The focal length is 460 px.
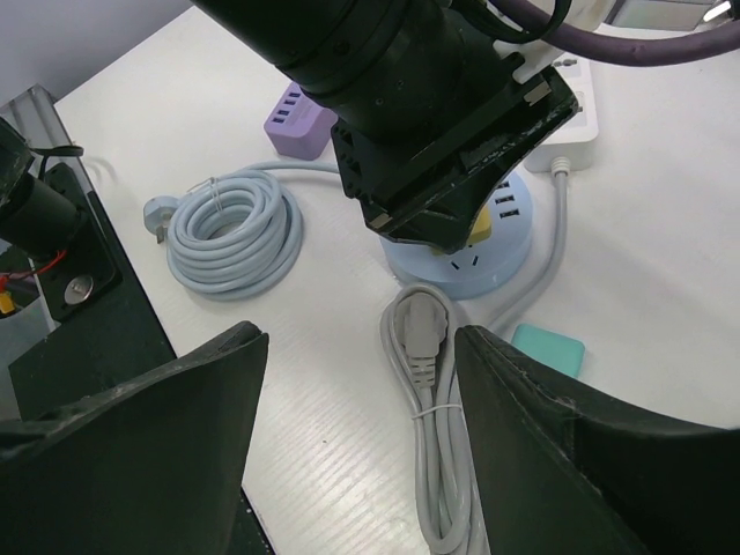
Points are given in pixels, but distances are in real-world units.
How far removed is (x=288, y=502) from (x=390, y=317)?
13.3 centimetres

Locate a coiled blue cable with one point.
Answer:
[232,226]

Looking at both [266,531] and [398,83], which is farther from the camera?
[266,531]

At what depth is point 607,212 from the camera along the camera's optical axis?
1.034ft

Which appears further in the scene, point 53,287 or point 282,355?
point 53,287

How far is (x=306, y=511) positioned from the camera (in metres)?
0.279

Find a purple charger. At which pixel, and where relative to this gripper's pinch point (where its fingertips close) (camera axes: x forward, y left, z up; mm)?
(298, 121), offset (244, 56, 150)

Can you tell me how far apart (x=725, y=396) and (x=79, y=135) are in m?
0.647

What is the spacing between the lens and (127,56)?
58.3 centimetres

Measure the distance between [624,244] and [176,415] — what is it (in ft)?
1.004

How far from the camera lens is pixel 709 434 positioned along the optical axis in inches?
1.65

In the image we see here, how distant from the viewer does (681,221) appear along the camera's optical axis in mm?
299

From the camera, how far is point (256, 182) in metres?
0.372

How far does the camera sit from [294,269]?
0.361 m

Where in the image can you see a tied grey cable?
(434, 439)

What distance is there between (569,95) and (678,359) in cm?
18.4

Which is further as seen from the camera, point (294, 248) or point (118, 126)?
point (118, 126)

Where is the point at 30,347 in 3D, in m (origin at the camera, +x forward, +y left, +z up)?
(0.395, 0.296, -0.065)

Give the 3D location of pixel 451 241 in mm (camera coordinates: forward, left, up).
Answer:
(257, -48, 19)

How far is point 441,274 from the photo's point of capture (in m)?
0.296
